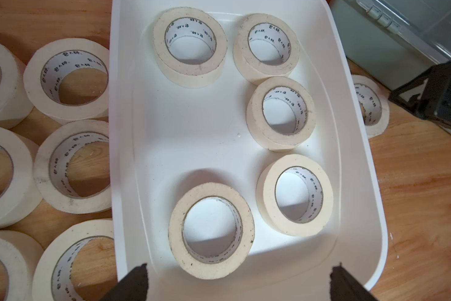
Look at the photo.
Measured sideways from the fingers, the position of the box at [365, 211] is 18.6 cm to the right.
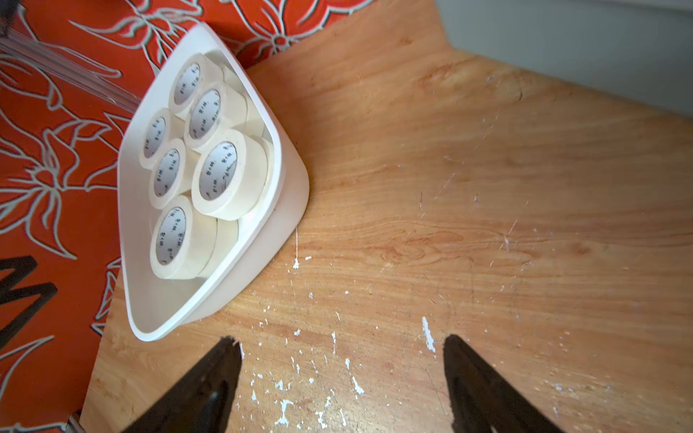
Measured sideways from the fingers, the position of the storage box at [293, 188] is 5.6 cm to the left.
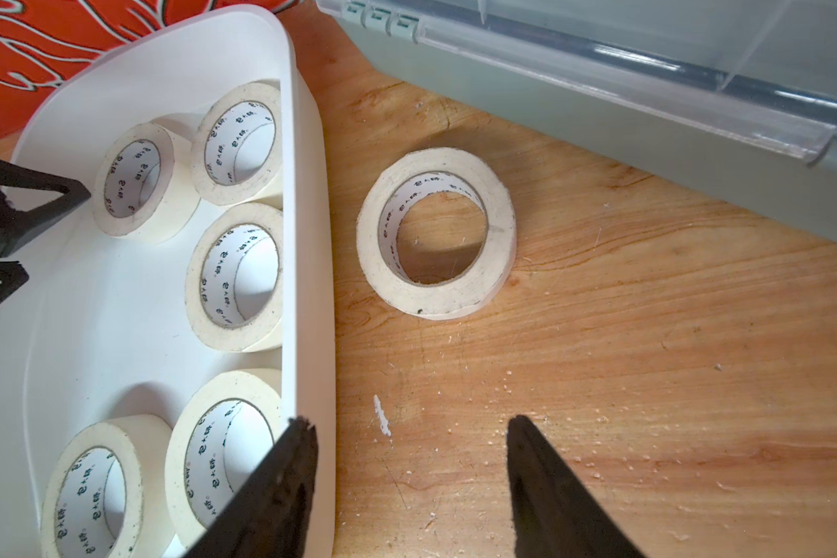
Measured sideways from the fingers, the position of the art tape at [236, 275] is 16.5 cm to the left.
